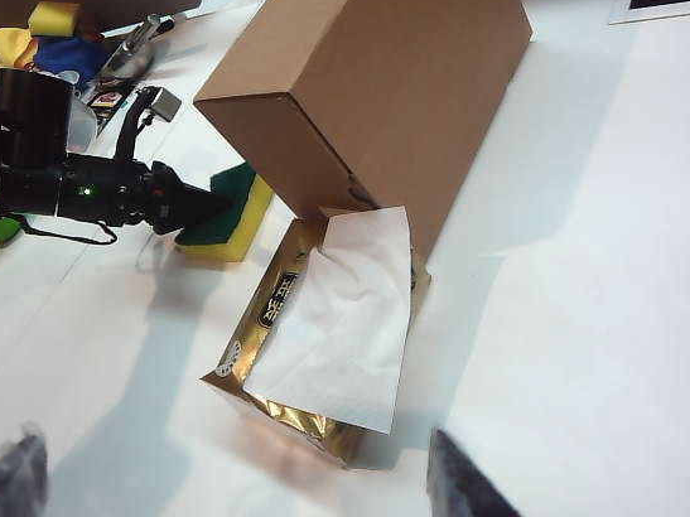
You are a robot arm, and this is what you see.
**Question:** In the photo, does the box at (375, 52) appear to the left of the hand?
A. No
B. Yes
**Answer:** A

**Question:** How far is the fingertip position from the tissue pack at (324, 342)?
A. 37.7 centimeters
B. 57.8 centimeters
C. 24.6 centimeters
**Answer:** C

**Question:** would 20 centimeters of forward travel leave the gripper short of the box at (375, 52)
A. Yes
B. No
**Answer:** A

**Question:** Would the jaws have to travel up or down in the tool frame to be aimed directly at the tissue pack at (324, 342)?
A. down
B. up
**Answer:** A

